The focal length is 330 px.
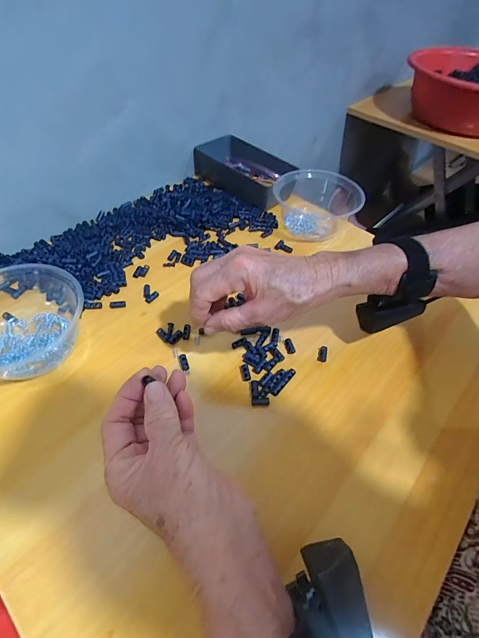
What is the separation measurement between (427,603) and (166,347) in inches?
12.70

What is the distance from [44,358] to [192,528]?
0.260 meters

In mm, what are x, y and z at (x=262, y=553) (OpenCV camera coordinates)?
(14, 138, 191)

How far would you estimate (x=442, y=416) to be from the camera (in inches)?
13.48

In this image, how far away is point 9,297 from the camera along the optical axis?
41.0cm

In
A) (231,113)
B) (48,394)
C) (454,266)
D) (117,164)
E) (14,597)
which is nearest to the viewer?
(14,597)

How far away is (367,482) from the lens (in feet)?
0.964

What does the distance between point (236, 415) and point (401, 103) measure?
1.057 m

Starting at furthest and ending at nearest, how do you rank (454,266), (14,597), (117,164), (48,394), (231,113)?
(231,113) > (117,164) > (48,394) > (454,266) > (14,597)

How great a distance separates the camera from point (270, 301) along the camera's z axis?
0.281 m

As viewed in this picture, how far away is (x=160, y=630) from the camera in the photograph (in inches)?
9.11

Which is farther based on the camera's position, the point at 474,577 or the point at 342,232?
the point at 342,232

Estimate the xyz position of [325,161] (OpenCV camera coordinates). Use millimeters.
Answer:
(263, -478, 989)

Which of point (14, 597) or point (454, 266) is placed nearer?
point (14, 597)

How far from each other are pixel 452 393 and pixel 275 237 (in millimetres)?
315

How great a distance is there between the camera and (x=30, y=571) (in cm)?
24.6

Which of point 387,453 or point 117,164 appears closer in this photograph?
point 387,453

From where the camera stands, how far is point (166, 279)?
1.454 feet

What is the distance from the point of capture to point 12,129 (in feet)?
1.259

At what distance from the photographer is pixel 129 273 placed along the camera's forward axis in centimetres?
44.8

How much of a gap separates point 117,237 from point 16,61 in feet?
0.711

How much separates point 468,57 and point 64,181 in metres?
1.077

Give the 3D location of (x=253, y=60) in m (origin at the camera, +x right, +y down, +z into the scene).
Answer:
(0.028, -0.518, 0.651)
